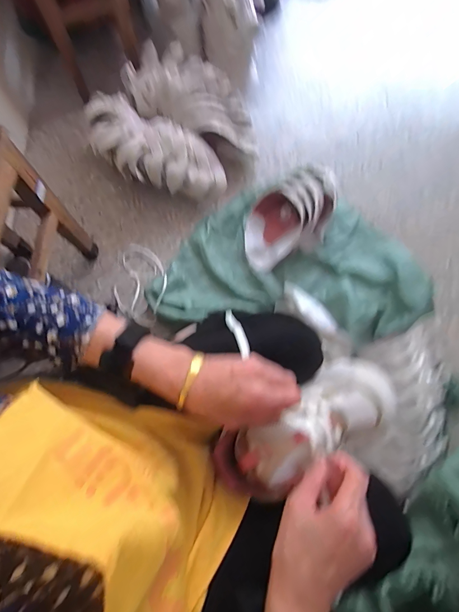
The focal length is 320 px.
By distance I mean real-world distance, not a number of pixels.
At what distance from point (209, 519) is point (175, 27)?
4.403 ft

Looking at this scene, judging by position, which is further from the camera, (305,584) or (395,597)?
(395,597)

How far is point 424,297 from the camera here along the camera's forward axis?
80.7cm

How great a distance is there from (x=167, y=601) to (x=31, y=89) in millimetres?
1680

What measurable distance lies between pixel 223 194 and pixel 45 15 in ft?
2.81

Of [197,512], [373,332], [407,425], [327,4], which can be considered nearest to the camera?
[197,512]

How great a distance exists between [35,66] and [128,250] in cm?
90.9

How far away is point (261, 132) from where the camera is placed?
3.467ft

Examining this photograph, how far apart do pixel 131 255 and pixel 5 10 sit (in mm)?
925

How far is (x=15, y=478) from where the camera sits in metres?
0.21

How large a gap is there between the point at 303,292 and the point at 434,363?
1.139ft

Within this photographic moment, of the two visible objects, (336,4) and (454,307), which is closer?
(454,307)

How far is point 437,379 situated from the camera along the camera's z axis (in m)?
0.71

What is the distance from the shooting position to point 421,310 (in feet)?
2.64

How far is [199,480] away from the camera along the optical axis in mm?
364

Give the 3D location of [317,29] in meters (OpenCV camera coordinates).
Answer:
(0.340, -1.071, 1.229)

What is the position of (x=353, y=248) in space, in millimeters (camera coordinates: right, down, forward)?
(361, -169, 923)

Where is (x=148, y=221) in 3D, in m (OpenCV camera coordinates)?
(-0.237, -0.248, 0.927)

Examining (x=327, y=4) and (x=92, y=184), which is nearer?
(x=92, y=184)

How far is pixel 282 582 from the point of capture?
0.903 feet

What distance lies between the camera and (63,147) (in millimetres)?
1020

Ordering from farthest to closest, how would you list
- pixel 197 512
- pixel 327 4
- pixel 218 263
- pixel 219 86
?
pixel 327 4
pixel 219 86
pixel 218 263
pixel 197 512

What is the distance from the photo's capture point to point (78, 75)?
126.7cm
